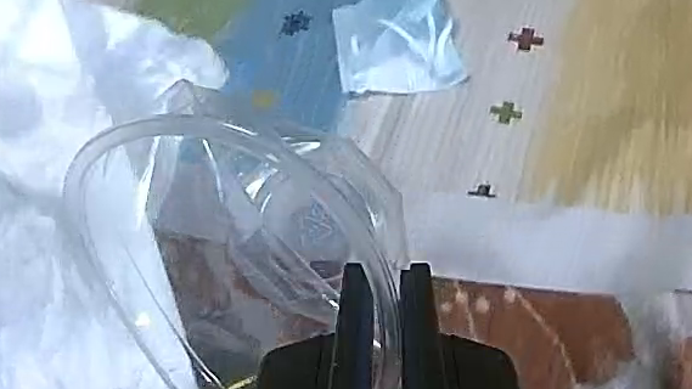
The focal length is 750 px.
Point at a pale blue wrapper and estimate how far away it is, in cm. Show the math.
Location: (398, 39)
Edges: (336, 49), (455, 29)
Span in the image = sqrt((455 - 336)^2 + (49 - 29)^2) = 121 px
True span ≈ 6.9 cm
Distance from the camera = focal length * true span / span in the image = 750 * 6.9 / 121 = 42.8 cm
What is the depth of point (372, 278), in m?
0.11
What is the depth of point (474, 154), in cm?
36.7
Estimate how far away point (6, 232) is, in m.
0.15
